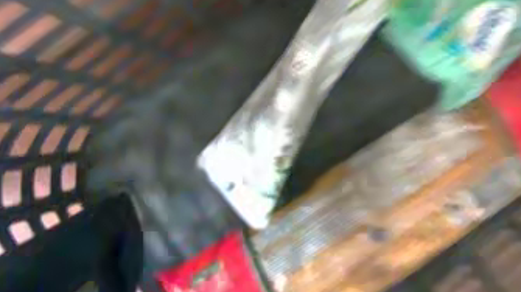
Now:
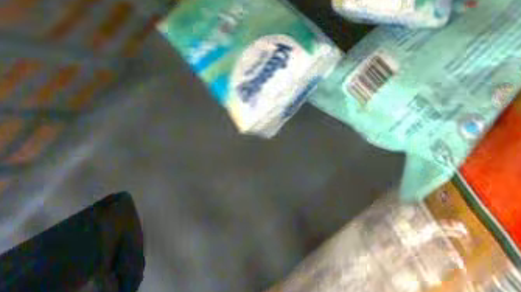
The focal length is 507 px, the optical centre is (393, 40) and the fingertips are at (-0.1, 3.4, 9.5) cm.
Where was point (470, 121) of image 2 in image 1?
[493, 63]
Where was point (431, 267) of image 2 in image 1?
[462, 149]
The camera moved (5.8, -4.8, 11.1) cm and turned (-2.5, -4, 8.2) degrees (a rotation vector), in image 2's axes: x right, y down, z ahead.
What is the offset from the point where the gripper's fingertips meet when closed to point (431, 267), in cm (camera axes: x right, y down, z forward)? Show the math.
Same point in image 1: (462, 149)
Lens distortion: small
With the camera's turn undone = (462, 149) rotated by (2.5, 4, -8.2) degrees = (511, 114)
Parallax in y = 114 − 267 = -153 px
Pixels from centre = 114 − 40 = 74 px
Depth = (focal length × move down − pixels from centre × move ahead) / parallax = (507 × (-4.8) − 74 × 11.1) / (-153) = (-2433.6 − 821.4) / (-153) = -3255 / (-153) = 21.3 cm
Right of the camera = (x − centre x) × depth / focal length = (431 − 393) × 21.3 / 507 = 1.6 cm
Down from the camera = (y − centre y) × depth / focal length = (267 − 40) × 21.3 / 507 = 9.5 cm
Offset = (right, down, depth) − fingertips = (1.6, 9.5, 21.3) − (-0.1, 3.4, 9.5) = (1.7, 6.1, 11.8) cm
Between the fingers? no
